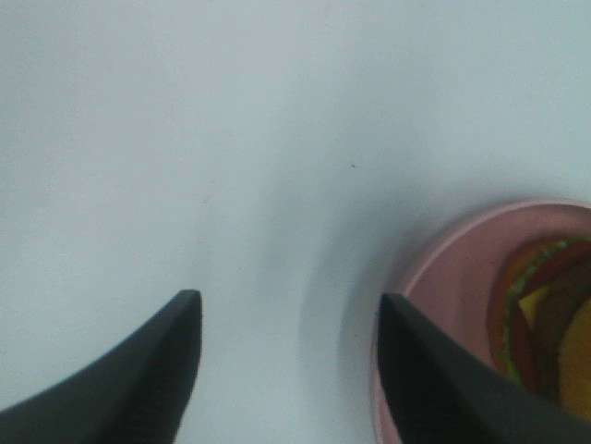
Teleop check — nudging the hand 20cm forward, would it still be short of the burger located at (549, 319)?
No
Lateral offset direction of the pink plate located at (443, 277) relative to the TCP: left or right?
Confirmed: right.
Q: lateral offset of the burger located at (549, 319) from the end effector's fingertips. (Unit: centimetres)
Close to 12.5cm right.
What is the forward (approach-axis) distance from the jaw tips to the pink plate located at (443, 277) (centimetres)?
12.9cm.
